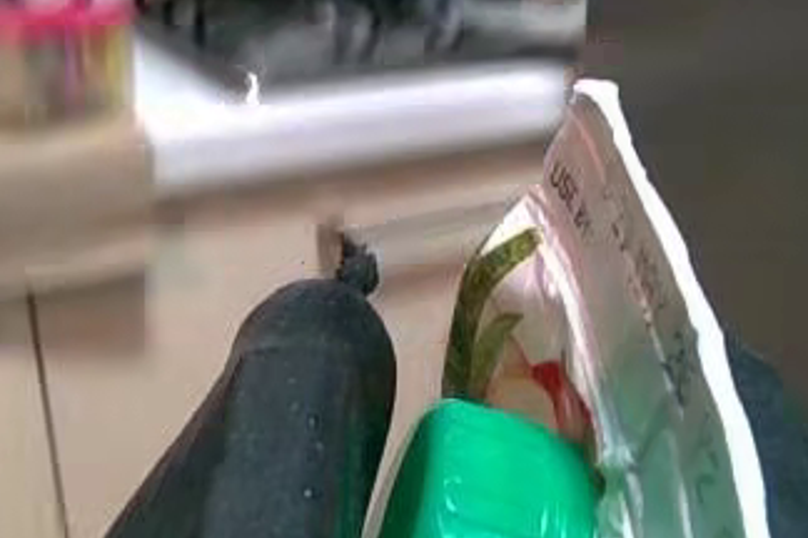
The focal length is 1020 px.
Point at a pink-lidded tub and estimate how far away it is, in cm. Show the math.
Position in the image: (43, 63)
Edges: (44, 4), (48, 124)
Span in pixels = √((48 - 44)² + (124 - 4)²) = 120 px
Real span ≈ 6.7 cm
Distance = focal length · real span / span in pixels = 1020 · 6.7 / 120 = 57.0 cm
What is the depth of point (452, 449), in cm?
8.7
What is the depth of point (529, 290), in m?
0.11
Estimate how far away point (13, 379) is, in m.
0.61
